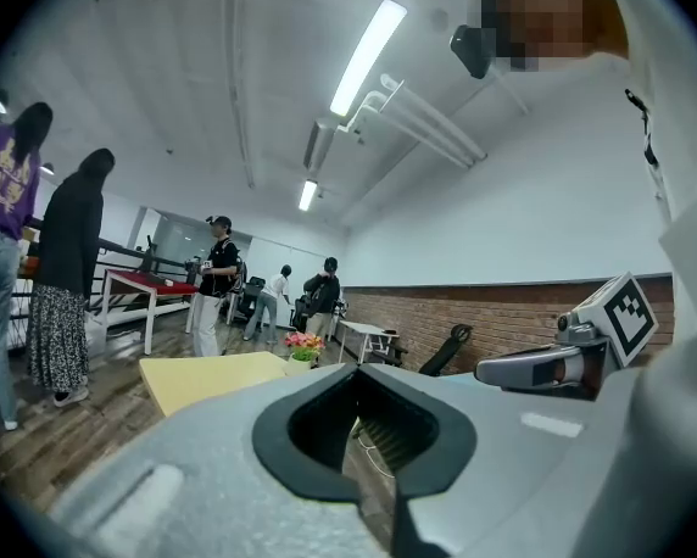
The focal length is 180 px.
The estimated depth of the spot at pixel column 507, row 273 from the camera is 1.18 m.
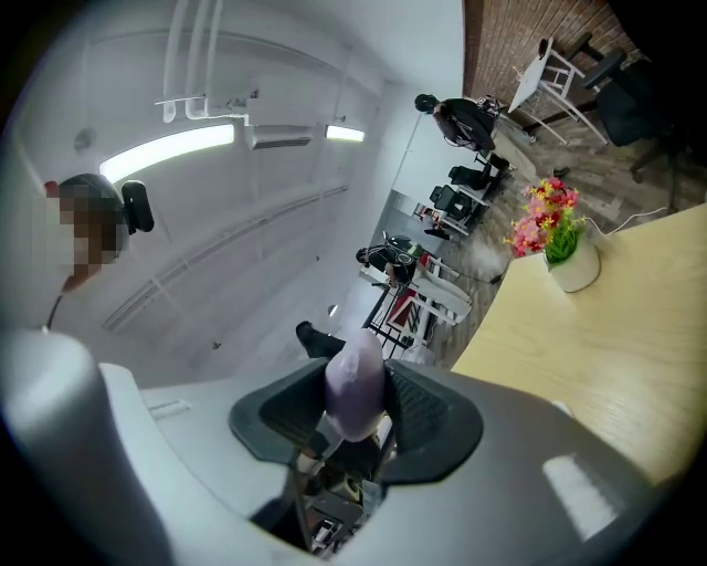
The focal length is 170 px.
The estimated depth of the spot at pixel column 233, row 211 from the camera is 2.07 m.
